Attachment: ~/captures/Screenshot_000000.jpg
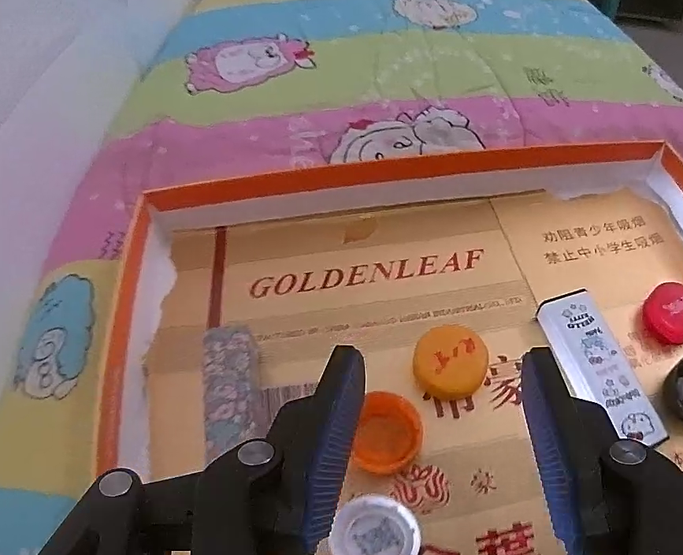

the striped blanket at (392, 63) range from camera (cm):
37.0
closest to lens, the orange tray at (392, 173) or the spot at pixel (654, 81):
orange tray at (392, 173)
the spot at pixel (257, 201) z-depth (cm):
24.8
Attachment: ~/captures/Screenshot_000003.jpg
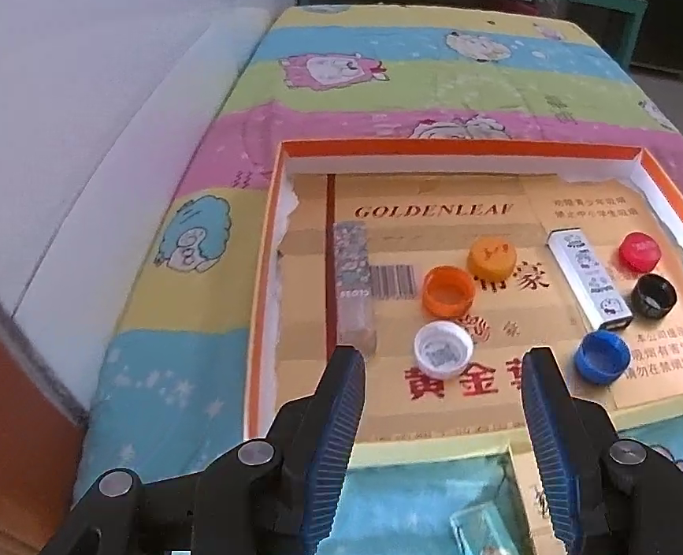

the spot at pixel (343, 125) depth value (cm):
42.3
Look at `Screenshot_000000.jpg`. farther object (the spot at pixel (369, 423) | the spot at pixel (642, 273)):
spot at pixel (642, 273)
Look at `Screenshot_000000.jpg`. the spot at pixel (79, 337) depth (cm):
22.6
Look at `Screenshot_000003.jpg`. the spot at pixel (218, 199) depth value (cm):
35.3
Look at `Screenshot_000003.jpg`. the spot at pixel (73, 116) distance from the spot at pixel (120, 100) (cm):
5.7
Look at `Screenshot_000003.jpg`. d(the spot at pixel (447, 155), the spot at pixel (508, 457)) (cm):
23.0
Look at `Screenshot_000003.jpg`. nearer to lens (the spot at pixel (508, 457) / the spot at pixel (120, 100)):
spot at pixel (508, 457)
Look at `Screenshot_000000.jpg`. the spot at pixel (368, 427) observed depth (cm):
18.0
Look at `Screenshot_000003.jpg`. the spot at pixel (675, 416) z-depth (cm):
20.8
